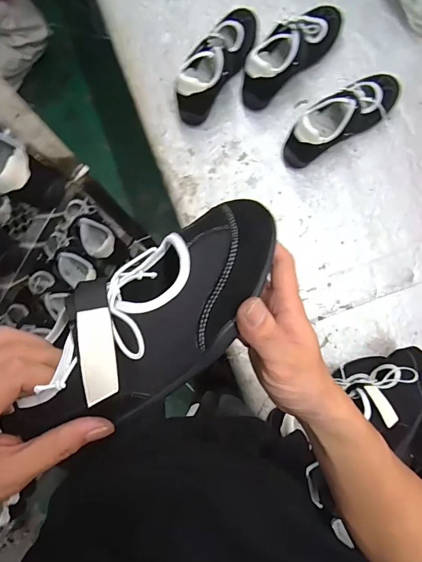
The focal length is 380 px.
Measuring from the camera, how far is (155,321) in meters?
0.24

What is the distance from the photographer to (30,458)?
0.22m

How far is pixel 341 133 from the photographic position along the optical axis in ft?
2.10

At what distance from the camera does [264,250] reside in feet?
0.83

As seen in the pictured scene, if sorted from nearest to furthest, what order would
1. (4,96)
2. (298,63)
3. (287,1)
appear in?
1. (4,96)
2. (298,63)
3. (287,1)

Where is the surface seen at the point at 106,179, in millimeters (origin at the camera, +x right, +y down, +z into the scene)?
(-437, -424, 1580)

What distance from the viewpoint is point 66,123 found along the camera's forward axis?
1531 millimetres

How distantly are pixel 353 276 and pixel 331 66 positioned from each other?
0.41 m

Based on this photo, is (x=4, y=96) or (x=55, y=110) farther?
(x=55, y=110)

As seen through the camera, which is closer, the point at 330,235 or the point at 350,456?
the point at 350,456

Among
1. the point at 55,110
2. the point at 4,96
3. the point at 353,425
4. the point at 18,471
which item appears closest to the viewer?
the point at 18,471

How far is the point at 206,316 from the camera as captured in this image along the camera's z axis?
24.2 cm

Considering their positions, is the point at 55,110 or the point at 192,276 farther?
the point at 55,110

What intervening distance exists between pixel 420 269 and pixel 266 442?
426mm

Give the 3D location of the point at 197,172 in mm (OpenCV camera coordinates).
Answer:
(-27, -210, 728)

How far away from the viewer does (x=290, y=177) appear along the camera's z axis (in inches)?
28.00

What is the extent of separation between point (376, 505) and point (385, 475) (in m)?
0.03

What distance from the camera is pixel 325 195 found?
0.70m

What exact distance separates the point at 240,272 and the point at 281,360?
0.216ft

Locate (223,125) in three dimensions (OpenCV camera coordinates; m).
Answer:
(0.025, -0.300, 0.730)

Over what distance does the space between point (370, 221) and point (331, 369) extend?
279mm

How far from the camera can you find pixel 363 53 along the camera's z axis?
2.400ft

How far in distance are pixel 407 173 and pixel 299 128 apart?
0.771 feet
